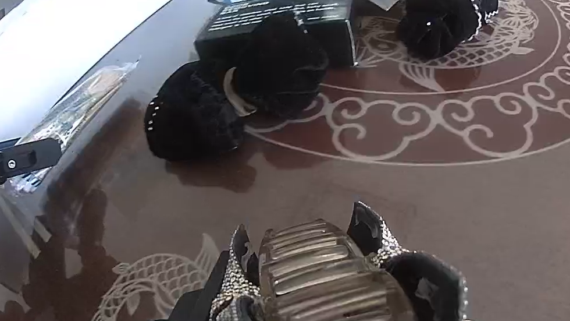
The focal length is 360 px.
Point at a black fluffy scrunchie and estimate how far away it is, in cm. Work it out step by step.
Pixel: (280, 69)
Opposite edges: (260, 110), (302, 28)
Size in the image = sqrt((302 - 260)**2 + (110 - 28)**2) = 92 px
Physical size ~ 5.0 cm
Distance = focal length * physical size / size in the image = 360 * 5.0 / 92 = 19.6 cm
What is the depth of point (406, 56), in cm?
22.5
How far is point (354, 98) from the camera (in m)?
0.207
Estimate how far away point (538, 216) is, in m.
0.133
